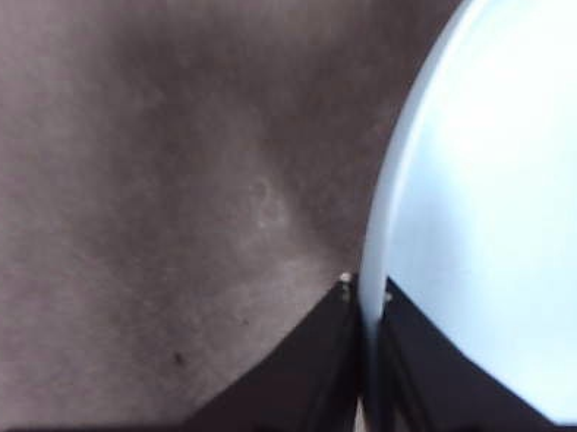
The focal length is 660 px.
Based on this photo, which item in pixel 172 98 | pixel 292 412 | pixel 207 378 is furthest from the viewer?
pixel 172 98

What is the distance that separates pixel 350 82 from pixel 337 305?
19.9cm

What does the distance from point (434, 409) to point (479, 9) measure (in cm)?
9.2

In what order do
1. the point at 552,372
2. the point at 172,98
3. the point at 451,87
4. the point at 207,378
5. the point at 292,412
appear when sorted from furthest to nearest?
the point at 172,98 → the point at 207,378 → the point at 552,372 → the point at 451,87 → the point at 292,412

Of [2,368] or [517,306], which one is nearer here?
[517,306]

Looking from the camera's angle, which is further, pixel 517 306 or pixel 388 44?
pixel 388 44

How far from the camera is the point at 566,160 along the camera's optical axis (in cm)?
16.6

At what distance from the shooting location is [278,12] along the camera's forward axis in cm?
30.5

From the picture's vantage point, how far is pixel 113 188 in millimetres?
290

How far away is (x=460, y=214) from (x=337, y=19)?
176 mm

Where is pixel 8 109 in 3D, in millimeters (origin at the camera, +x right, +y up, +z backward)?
(-118, 46, -296)

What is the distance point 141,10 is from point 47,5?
4.0cm

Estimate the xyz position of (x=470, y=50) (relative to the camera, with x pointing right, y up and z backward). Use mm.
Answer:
(42, 38, -148)

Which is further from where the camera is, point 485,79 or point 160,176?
point 160,176

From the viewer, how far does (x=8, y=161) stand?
0.957 ft

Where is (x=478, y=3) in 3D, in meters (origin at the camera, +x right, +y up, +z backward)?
(0.040, 0.045, -0.135)

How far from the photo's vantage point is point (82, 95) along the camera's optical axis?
0.297m

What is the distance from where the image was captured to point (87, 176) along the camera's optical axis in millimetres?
291

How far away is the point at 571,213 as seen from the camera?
168 mm

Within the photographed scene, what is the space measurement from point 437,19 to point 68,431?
282 mm

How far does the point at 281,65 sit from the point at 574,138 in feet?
0.533

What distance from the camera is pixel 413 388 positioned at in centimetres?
8.8

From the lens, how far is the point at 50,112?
0.296 metres
